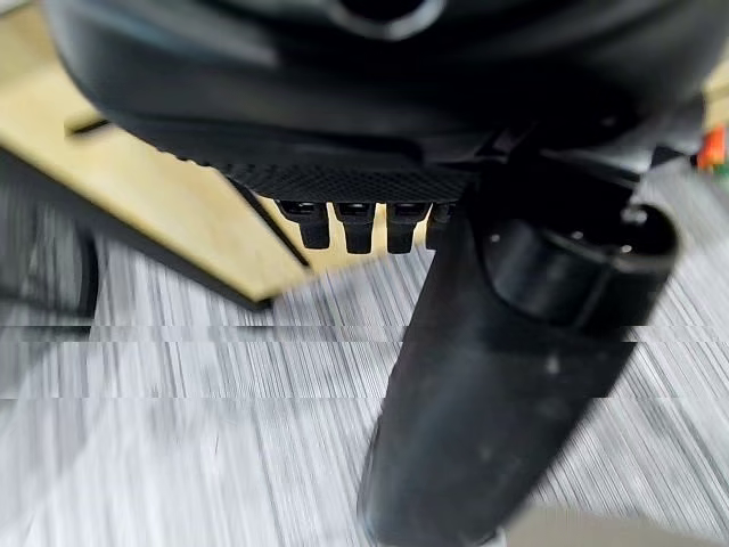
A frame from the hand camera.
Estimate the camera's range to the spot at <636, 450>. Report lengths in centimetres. I'd estimate 53.5 centimetres.
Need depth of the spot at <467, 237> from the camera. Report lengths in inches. Maybe 2.4 inches.
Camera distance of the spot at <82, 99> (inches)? Looks like 8.3 inches.
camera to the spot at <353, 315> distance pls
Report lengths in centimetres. 67.5 centimetres, roughly.
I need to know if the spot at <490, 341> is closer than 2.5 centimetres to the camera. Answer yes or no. no
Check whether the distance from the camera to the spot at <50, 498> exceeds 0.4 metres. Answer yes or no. yes
